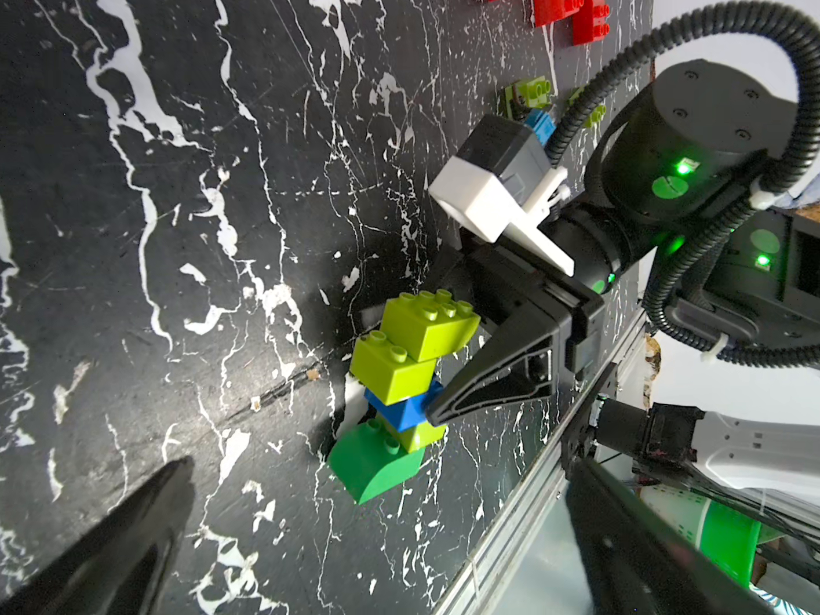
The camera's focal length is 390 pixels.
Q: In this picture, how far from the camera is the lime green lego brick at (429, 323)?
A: Around 187mm.
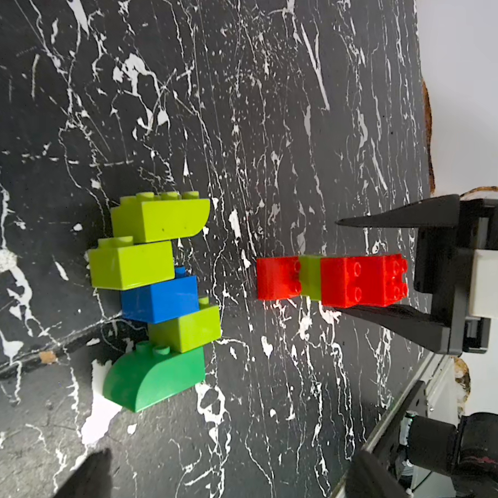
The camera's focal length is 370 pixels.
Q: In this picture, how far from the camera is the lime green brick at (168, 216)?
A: Around 192mm.
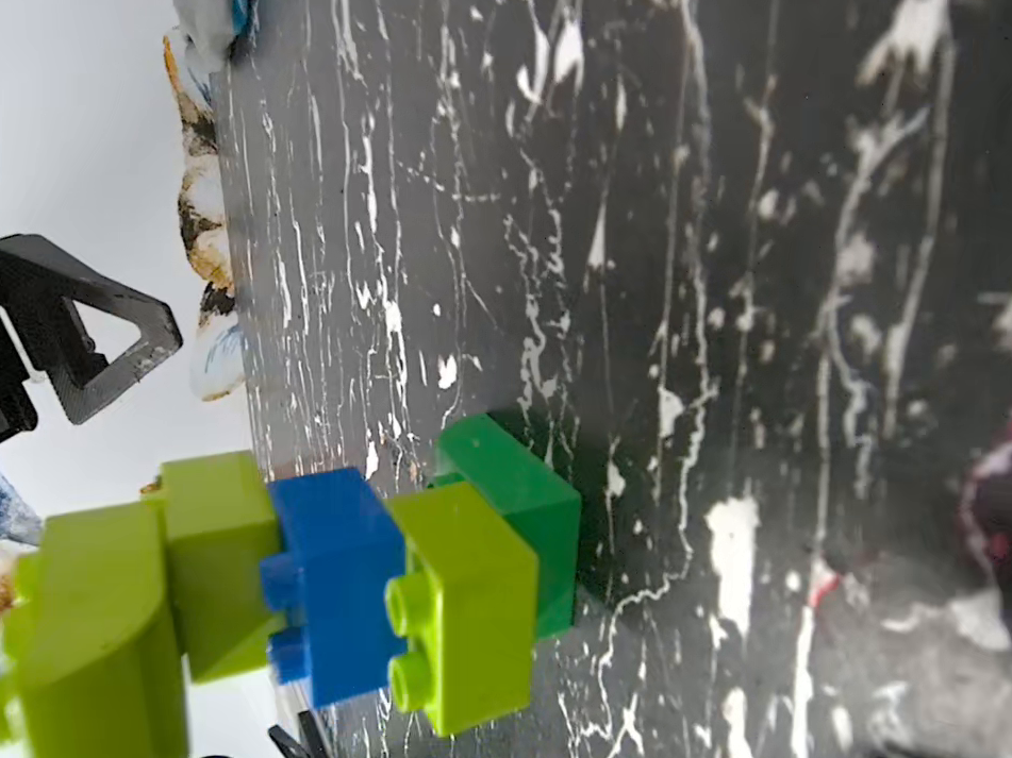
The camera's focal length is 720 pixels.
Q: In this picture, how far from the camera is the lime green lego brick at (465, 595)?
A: Around 122mm.
